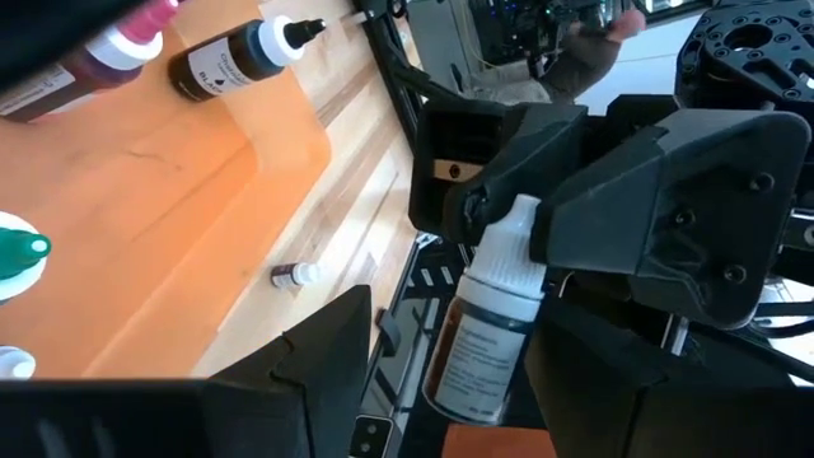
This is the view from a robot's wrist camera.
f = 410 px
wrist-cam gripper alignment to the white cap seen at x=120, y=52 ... 12.7 cm to the left and 6.8 cm up
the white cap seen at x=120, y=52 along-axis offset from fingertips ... 8.1 cm
